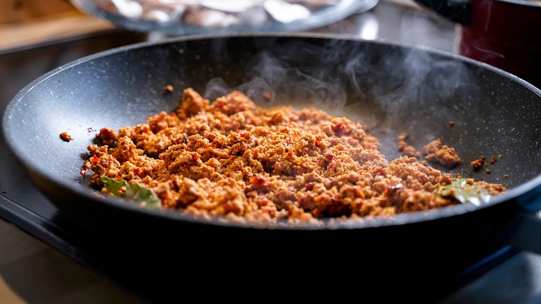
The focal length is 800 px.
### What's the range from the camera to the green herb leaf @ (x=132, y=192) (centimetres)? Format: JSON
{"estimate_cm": 39.1}

